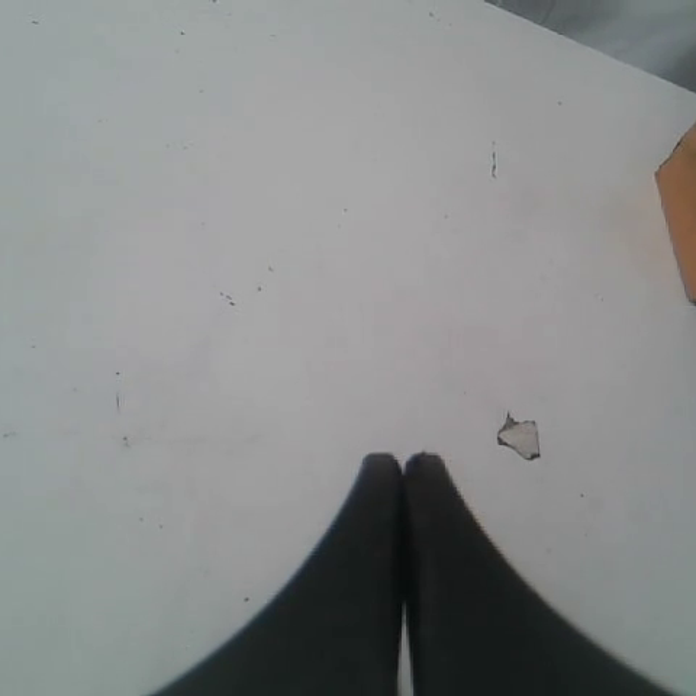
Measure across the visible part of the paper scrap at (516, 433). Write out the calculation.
Real size ≈ 1.7 cm
Edge pixels: (502, 425), (538, 445)
Size in the image = √((538 - 502)² + (445 - 425)²) = 41 px
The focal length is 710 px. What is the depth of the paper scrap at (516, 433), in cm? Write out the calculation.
Distance from the camera = focal length · real size / size in the image = 710 · 1.7 / 41 = 29.4 cm
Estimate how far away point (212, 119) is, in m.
0.385
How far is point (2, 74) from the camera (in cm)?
34.7
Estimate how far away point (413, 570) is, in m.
0.087
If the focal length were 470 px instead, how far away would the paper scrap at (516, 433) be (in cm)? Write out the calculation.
Distance from the camera = focal length · real size / size in the image = 470 · 1.7 / 41 = 19.5 cm
